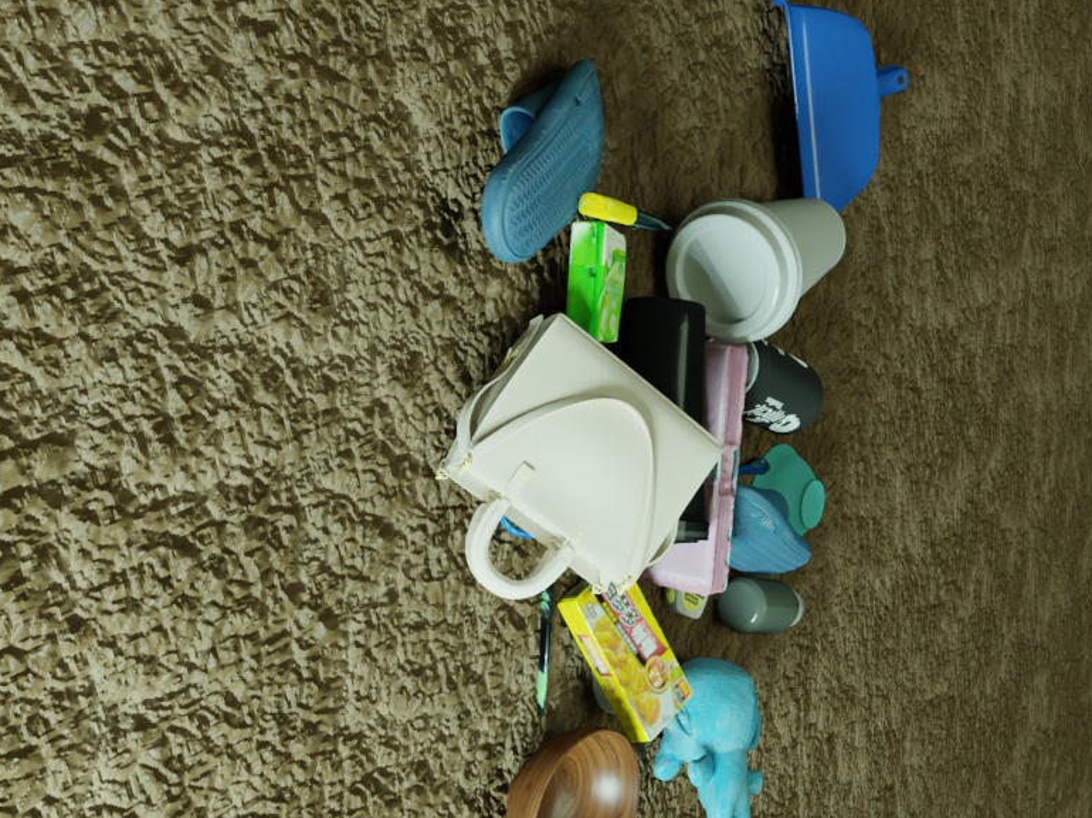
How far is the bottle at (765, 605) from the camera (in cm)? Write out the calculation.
Edges: (717, 601), (804, 610)
Actual size parallel to the image plane ≈ 9.4 cm
Apparent size = √((804 − 717)² + (610 − 601)²) = 87 px
Focal length ≈ 1300 px
Distance from the camera = focal length × actual size ÷ apparent size = 1300 × 9.4 ÷ 87 = 140.5 cm
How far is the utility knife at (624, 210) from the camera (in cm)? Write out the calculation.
Edges: (577, 208), (671, 227)
Actual size parallel to the image plane ≈ 8.0 cm
Apparent size = √((671 − 577)² + (227 − 208)²) = 96 px
Distance from the camera = focal length × actual size ÷ apparent size = 1300 × 8.0 ÷ 96 = 108.3 cm
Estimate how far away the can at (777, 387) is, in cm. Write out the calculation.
Edges: (776, 345), (776, 433)
Actual size parallel to the image plane ≈ 8.8 cm
Apparent size = 433 − 345 = 88 px
Distance from the camera = focal length × actual size ÷ apparent size = 1300 × 8.8 ÷ 88 = 130.0 cm
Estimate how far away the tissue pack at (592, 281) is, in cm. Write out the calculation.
Edges: (599, 221), (593, 337)
Actual size parallel to the image plane ≈ 9.5 cm
Apparent size = √((599 − 593)² + (337 − 221)²) = 116 px
Distance from the camera = focal length × actual size ÷ apparent size = 1300 × 9.5 ÷ 116 = 106.5 cm
